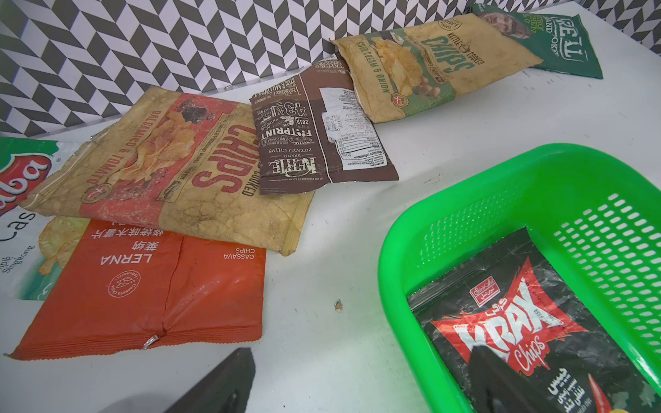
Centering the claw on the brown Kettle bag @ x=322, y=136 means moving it three centimetres left and four centimetres up.
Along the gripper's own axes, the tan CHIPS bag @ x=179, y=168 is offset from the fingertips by nineteen centimetres left, two centimetres up and twenty centimetres forward.
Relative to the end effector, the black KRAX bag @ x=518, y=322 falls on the right.
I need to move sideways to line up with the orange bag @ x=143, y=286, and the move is twenty centimetres left.
